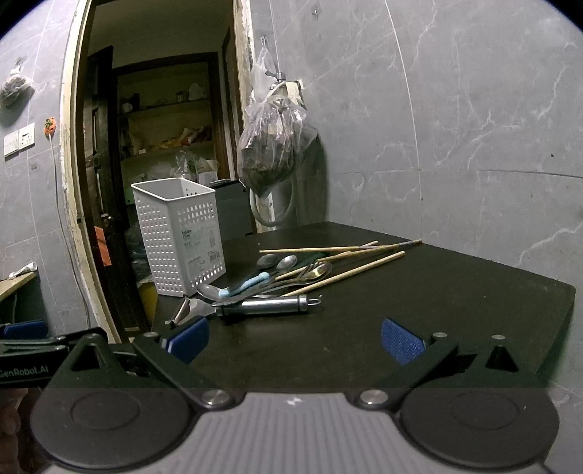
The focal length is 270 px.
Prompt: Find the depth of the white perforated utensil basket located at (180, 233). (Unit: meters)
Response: Roughly 0.347 m from the viewpoint.

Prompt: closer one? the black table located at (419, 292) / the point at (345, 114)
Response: The black table located at (419, 292), by the look of it.

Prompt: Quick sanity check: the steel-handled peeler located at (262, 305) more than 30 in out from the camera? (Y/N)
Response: N

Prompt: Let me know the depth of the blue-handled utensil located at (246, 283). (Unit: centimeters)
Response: Roughly 36.8 cm.

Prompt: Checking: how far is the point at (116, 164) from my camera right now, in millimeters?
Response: Looks like 1532 mm.

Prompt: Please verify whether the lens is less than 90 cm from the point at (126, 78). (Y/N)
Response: N

